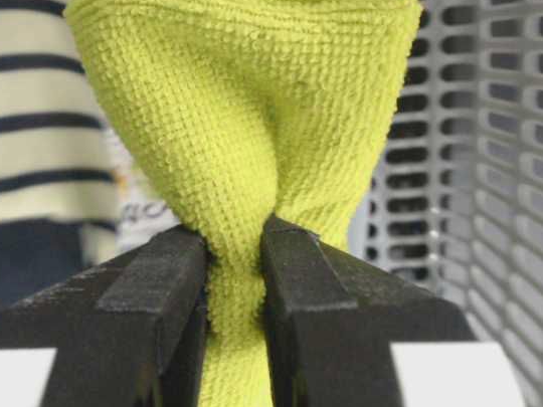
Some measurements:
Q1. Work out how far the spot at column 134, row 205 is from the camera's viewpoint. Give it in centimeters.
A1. That's 26.7 centimeters.

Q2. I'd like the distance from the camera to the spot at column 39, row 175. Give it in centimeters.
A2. I'd say 22.7 centimeters.

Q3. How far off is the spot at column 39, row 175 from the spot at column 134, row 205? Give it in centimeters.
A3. My estimate is 4.9 centimeters.

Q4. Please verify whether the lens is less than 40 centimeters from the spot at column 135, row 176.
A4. yep

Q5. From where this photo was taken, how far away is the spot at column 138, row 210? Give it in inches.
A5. Looks like 10.6 inches.

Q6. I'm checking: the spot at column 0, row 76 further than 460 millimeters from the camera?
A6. nope

